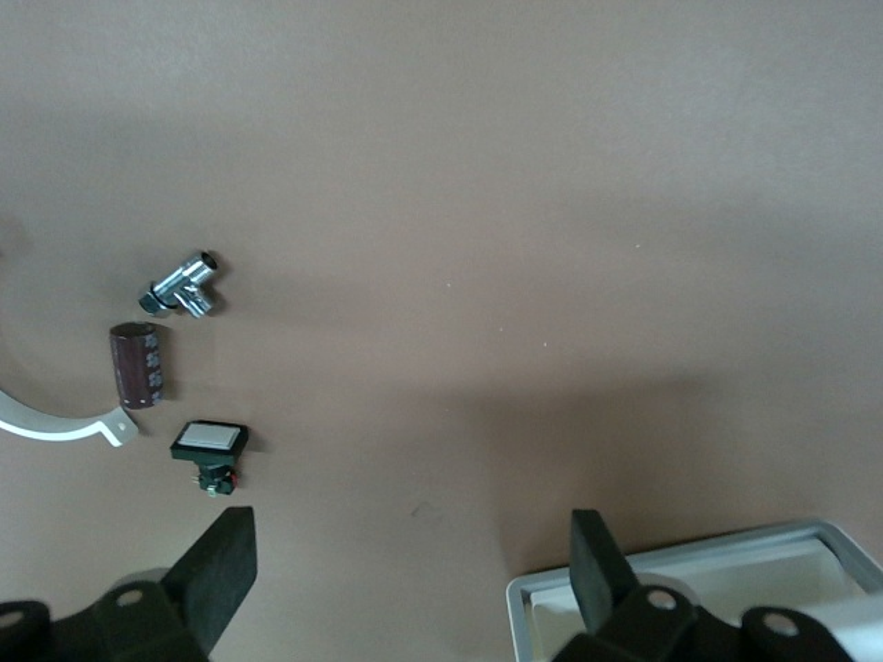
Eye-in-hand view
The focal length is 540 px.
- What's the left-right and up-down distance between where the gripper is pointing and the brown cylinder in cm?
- 21.6 cm left; 4.2 cm up
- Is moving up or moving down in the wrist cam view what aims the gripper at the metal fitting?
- up
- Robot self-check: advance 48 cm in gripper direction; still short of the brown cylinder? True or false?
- false
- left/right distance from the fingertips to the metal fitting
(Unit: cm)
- 17.6 cm left
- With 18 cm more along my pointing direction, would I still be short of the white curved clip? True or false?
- true
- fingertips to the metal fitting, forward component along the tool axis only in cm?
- 21.6 cm
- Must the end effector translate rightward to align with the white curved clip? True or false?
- false
